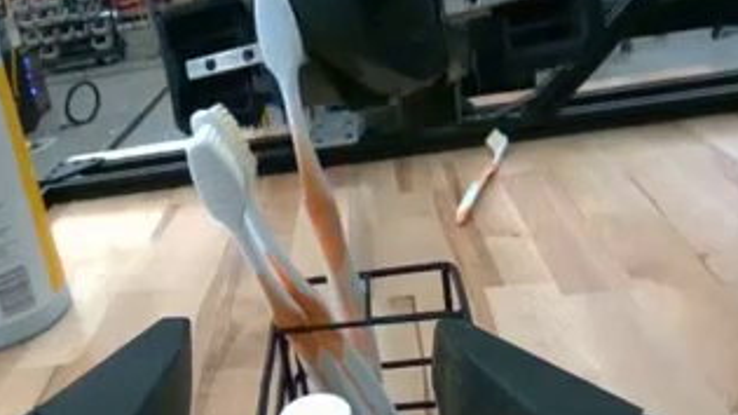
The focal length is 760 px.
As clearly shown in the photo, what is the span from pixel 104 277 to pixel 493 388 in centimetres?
51.2

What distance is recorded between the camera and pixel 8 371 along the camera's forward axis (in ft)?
1.497

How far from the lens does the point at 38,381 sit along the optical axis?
44.2 centimetres

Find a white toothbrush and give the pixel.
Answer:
[235,198]

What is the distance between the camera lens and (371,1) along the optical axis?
0.281m

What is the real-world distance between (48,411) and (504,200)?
547mm

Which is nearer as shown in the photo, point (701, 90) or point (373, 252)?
point (373, 252)

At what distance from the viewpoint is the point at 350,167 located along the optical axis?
2.306ft

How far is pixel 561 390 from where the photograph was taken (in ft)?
0.278

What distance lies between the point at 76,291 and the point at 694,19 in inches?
24.02

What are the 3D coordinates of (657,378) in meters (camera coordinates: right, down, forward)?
(0.139, 0.084, 0.400)

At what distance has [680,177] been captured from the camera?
0.596 m

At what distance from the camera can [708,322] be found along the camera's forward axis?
439 mm

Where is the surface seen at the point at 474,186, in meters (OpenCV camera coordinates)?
(0.079, -0.016, 0.620)

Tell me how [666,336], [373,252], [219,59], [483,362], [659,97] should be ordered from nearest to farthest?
[483,362]
[219,59]
[666,336]
[373,252]
[659,97]

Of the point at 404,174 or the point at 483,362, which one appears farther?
the point at 404,174

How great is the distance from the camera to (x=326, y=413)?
242 mm

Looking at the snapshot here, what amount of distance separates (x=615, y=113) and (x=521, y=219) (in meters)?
0.193
